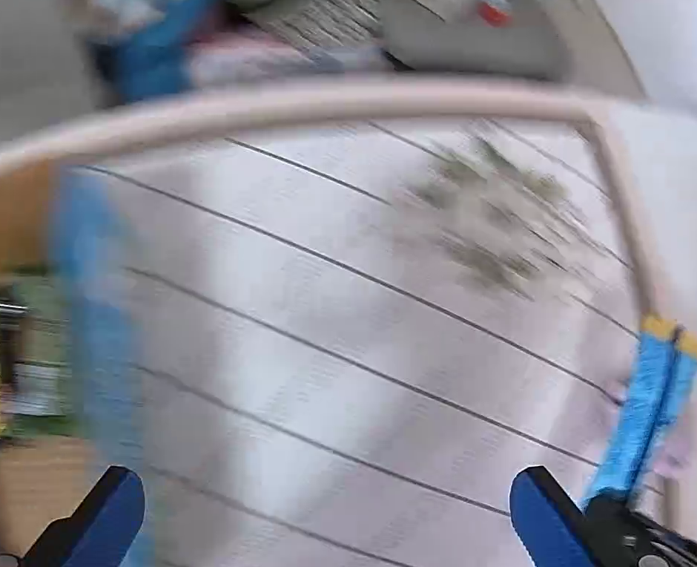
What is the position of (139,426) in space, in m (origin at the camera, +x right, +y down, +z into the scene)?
(-0.126, 0.084, 0.243)

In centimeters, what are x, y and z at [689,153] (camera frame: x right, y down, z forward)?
(37.4, -15.6, 38.2)

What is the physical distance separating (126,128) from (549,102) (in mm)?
345

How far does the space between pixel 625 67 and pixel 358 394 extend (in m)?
0.75

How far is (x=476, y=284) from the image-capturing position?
0.30m

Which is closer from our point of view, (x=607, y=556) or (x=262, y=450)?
(x=607, y=556)

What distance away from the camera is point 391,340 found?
0.923ft

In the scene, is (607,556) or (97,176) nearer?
(607,556)

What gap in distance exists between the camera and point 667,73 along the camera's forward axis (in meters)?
0.54

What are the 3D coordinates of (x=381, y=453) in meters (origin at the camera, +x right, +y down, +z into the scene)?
(0.021, 0.103, 0.263)

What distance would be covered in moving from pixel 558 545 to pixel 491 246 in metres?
0.25

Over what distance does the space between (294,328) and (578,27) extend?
0.85 m

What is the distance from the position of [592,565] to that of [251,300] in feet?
0.79

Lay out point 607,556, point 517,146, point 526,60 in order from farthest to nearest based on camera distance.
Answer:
point 526,60 → point 517,146 → point 607,556

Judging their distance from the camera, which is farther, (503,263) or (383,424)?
(503,263)

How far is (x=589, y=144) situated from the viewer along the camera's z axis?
351 millimetres

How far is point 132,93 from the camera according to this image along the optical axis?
2.261 feet

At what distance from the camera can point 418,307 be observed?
28.9cm

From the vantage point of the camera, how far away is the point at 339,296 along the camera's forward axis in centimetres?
28.3

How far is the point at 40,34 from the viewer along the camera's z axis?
478 millimetres

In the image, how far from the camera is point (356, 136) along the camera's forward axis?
31.3cm

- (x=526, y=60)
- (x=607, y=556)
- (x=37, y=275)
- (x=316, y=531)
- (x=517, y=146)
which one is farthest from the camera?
(x=526, y=60)

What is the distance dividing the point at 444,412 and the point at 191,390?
0.517 ft
